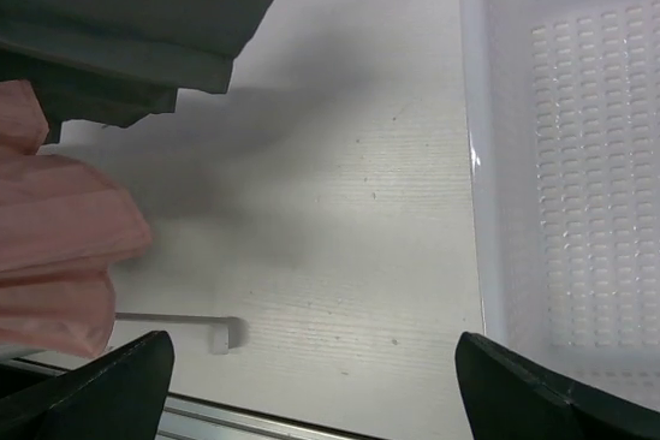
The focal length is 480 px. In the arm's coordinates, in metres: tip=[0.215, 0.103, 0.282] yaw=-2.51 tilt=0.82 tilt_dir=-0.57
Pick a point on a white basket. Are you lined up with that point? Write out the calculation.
White basket: pixel (584, 72)
Going straight down, the gripper lands at: (427, 260)
Gap right in the picture: about 0.113 m
Gap up in the picture: about 0.145 m
Picture right, in the arm's axes = (cos(yaw), sin(yaw)) = (cos(-2.51), sin(-2.51)) = (-0.807, -0.590)
Picture up, in the arm's axes = (-sin(yaw), cos(yaw)) = (0.590, -0.807)
Move = gap right * picture right + gap up * picture up = 0.113 * (-0.807, -0.590) + 0.145 * (0.590, -0.807) = (-0.006, -0.184) m
Goal = tip + move = (0.215, 0.103) + (-0.006, -0.184) = (0.209, -0.081) m
Length of the move = sqrt((-0.006)^2 + (-0.184)^2) = 0.184 m
Lined up (within 0.02 m)? 0.184 >= 0.02, so no
